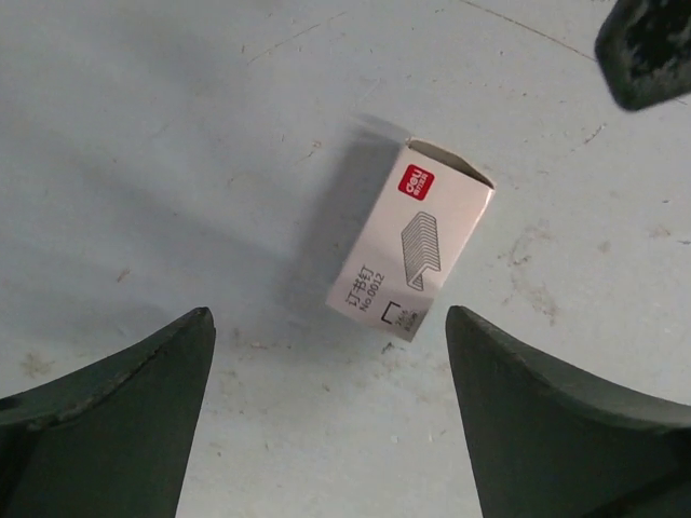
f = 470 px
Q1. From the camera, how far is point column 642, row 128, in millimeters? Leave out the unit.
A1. 143

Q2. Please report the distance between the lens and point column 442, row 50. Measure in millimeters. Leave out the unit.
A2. 141

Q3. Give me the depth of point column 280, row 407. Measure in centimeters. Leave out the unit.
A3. 17.4

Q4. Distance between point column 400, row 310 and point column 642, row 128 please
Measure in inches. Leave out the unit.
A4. 3.7

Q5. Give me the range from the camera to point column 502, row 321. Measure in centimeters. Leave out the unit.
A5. 16.1

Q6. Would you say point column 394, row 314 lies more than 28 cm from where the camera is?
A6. Nope

